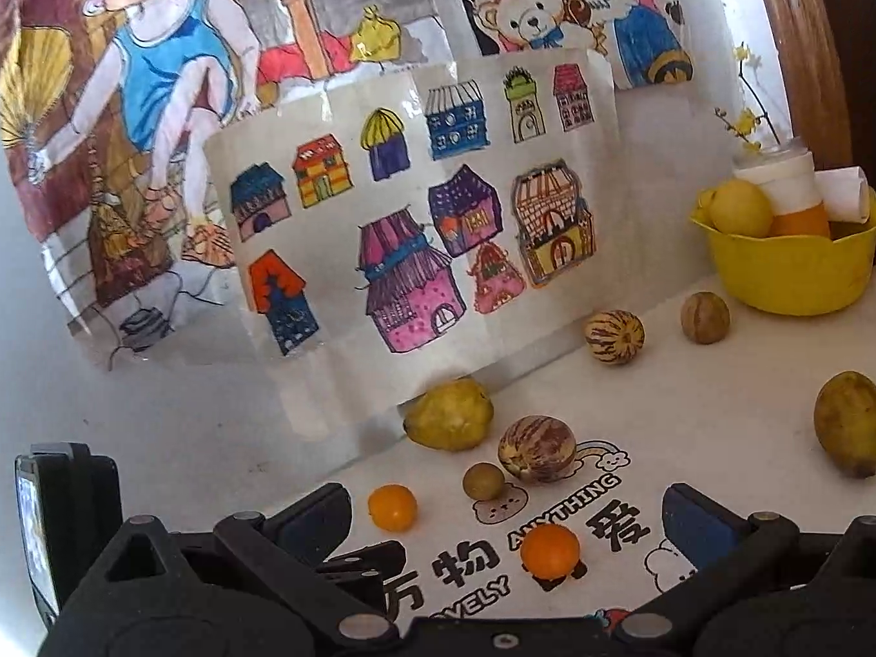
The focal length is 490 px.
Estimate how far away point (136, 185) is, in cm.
25.7
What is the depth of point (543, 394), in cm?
42.8
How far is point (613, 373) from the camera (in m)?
0.425
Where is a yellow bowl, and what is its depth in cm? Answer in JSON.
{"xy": [785, 274], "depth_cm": 36.5}
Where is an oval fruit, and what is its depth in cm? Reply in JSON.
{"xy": [613, 336], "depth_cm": 41.0}
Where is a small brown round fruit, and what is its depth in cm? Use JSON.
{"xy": [702, 315], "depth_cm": 40.8}
